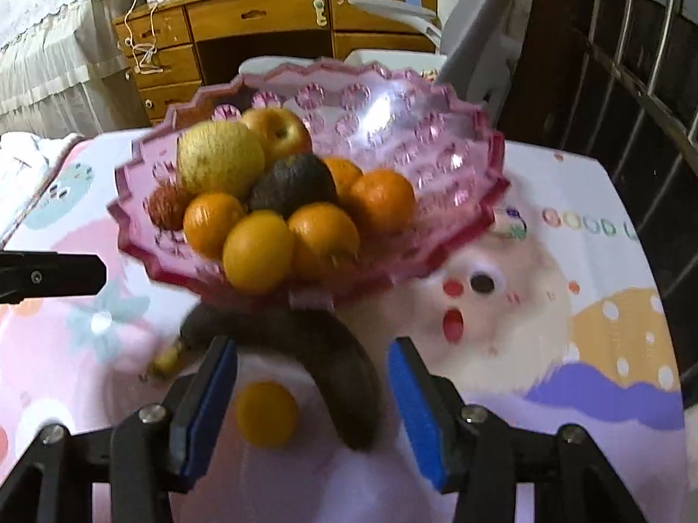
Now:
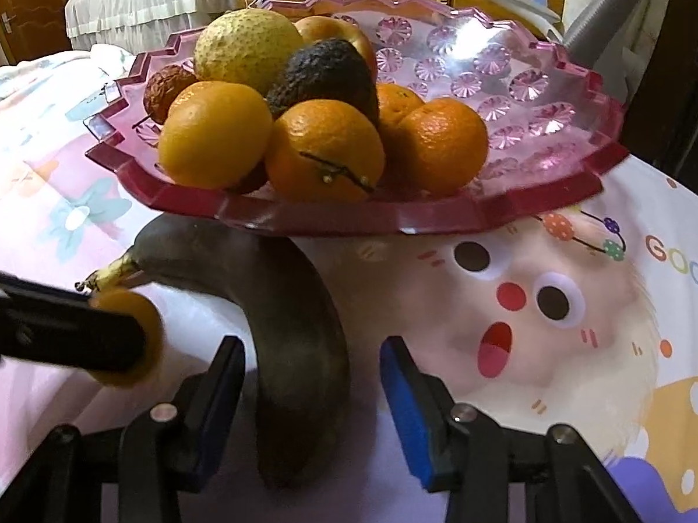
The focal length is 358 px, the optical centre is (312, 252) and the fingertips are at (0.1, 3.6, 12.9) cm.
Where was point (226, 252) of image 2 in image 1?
[269, 321]
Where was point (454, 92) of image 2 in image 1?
[370, 141]
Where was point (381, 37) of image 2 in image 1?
[301, 104]
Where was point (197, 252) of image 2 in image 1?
[244, 326]
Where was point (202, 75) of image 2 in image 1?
[195, 189]
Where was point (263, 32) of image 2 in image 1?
[234, 146]
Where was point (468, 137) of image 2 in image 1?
[401, 196]
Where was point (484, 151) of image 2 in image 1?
[412, 201]
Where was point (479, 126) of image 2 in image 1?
[406, 185]
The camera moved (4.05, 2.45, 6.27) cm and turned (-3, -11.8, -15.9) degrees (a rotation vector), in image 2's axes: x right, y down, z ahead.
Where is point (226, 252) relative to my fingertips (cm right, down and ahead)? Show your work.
Same point in image 1: (269, 321)
Lens distortion: small
With the camera's turn undone = (269, 321) rotated by (3, 11.8, 15.9) degrees = (328, 297)
Disparity in x = 328 - 226 = 102 px
Pixels from centre = 328 - 312 = 16 px
Depth = (focal length * move right - pixels from centre * move ahead) / disparity = (358 * 4.05 - 16 * 6.27) / 102 = (1449.9 - 100.32) / 102 = 1349.58 / 102 = 13.2 cm
Right of the camera = (x - centre x) * depth / focal length = (226 - 312) * 13.2 / 358 = -3.2 cm
Down from the camera = (y - centre y) * depth / focal length = (252 - 252) * 13.2 / 358 = 0.0 cm
Offset = (right, down, depth) - fingertips = (-3.2, 0.0, 13.2) - (0.1, 3.6, 12.9) = (-3.3, -3.6, 0.3) cm
Between the fingers? no
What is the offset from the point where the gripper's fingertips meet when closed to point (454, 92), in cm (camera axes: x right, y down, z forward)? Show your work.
Same point in image 1: (370, 141)
Lens distortion: too large to triangulate
Estimated depth ~ 21.6 cm
Right of the camera ~ 9.8 cm
Down from the camera ~ -11.1 cm
Offset = (right, down, depth) - fingertips = (9.8, -11.1, 21.6) - (0.1, 3.6, 12.9) = (9.7, -14.7, 8.7) cm
Between the fingers? no
